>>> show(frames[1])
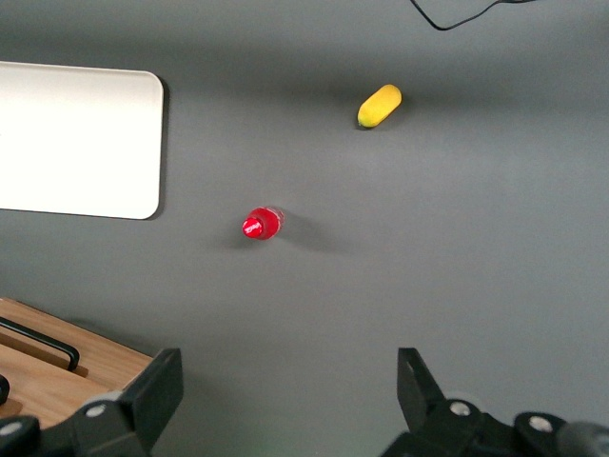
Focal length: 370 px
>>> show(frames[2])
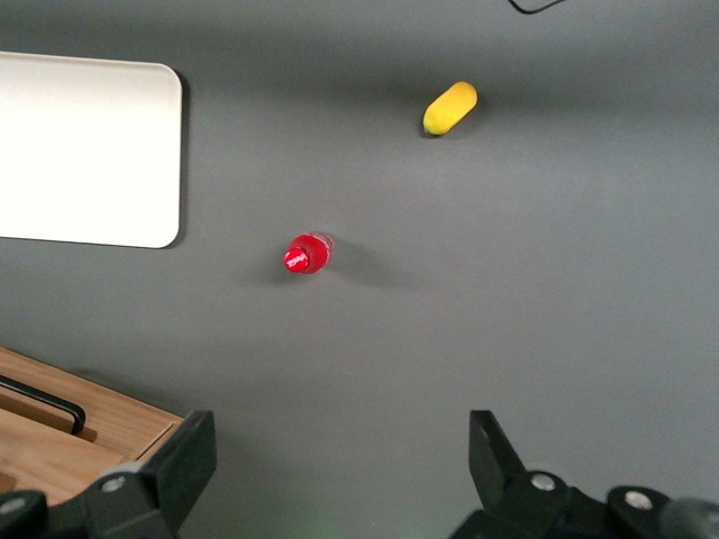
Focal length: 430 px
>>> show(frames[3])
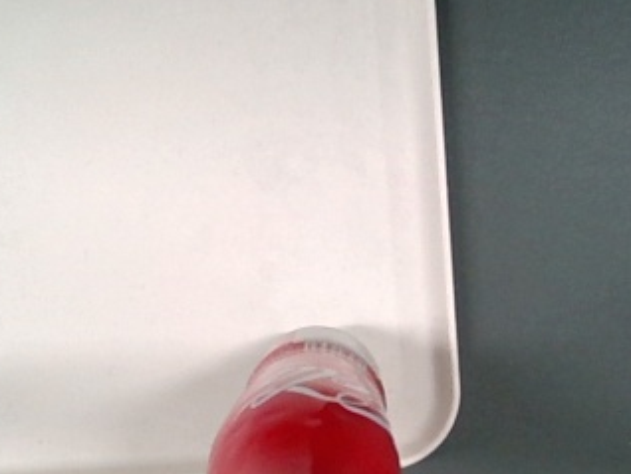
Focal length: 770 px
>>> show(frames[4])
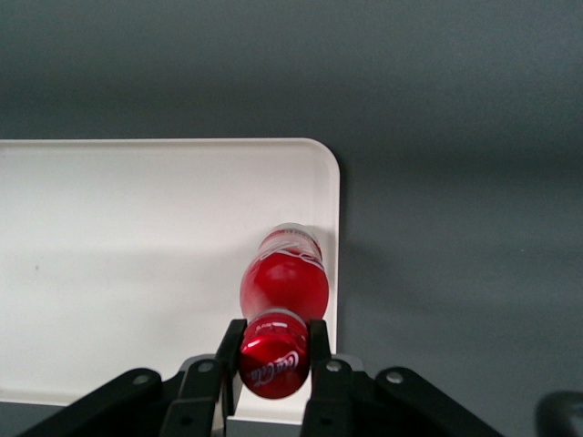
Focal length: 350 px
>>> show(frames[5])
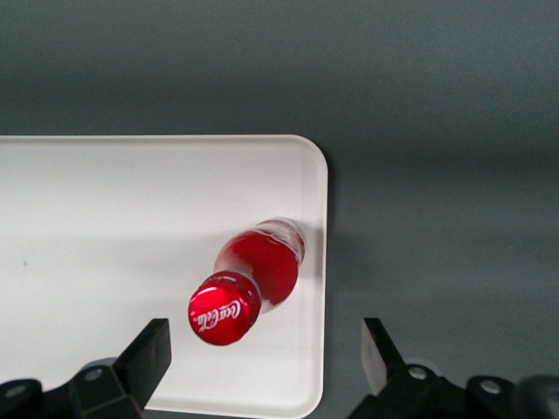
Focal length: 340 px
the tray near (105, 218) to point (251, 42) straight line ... 0.223 meters
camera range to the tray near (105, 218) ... 0.334 meters
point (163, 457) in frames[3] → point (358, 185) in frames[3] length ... 0.149 meters
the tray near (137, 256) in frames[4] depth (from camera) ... 0.348 meters
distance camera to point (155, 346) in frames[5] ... 0.128 meters
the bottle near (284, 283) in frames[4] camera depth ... 0.173 meters
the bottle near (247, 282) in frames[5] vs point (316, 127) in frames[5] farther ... Point (316, 127) in frames[5]
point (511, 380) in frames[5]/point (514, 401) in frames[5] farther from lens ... Point (511, 380) in frames[5]
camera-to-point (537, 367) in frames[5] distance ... 0.303 meters
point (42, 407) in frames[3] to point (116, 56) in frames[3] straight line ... 0.158 meters
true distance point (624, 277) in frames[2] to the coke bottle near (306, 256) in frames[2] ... 0.500 meters
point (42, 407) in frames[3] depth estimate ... 0.342 meters
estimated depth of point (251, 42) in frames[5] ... 0.313 meters
